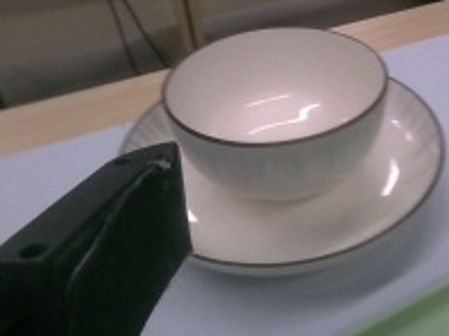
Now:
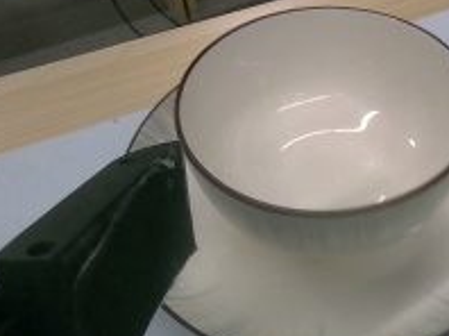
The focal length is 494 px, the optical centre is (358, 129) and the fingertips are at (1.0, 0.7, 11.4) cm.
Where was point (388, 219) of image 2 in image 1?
[309, 154]
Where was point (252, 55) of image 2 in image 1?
[224, 63]
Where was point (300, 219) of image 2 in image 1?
[242, 148]
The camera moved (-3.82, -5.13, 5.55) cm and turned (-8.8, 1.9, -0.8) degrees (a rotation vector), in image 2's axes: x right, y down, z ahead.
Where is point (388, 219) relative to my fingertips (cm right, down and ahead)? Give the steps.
In image 1: (309, 154)
Lens distortion: small
Without the rotation = (309, 154) rotated by (8.8, -1.9, 0.8) degrees = (292, 77)
Parallax in y = 77 − 219 = -142 px
Pixels from centre = 77 − 129 = -52 px
Depth = (focal length × move down − pixels from centre × move ahead) / parallax = (494 × (-5.13) − (-52) × 5.55) / (-142) = (-2534.22 − (-288.6)) / (-142) = -2245.62 / (-142) = 15.8 cm
Right of the camera = (x − centre x) × depth / focal length = (388 − 358) × 15.8 / 494 = 1.0 cm
Down from the camera = (y − centre y) × depth / focal length = (219 − 129) × 15.8 / 494 = 2.9 cm
Offset = (right, down, depth) − fingertips = (1.0, 2.9, 15.8) − (1.0, 0.7, 11.4) = (0.0, 2.2, 4.4) cm
Would the fingertips close on that exact spot? no
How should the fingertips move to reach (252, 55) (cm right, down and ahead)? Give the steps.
In image 1: (224, 63)
Lens distortion: small
Without the rotation = (224, 63) rotated by (8.8, -1.9, 0.8) degrees = (203, -20)
Parallax in y = -20 − 55 = -75 px
Pixels from centre = -20 − 129 = -149 px
Depth = (focal length × move down − pixels from centre × move ahead) / parallax = (494 × (-5.13) − (-149) × 5.55) / (-75) = (-2534.22 − (-826.95)) / (-75) = -1707.27 / (-75) = 22.8 cm
Right of the camera = (x − centre x) × depth / focal length = (252 − 358) × 22.8 / 494 = -4.9 cm
Down from the camera = (y − centre y) × depth / focal length = (55 − 129) × 22.8 / 494 = -3.4 cm
Offset = (right, down, depth) − fingertips = (-4.9, -3.4, 22.8) − (1.0, 0.7, 11.4) = (-5.9, -4.1, 11.4) cm
Would the fingertips close on that exact spot? no
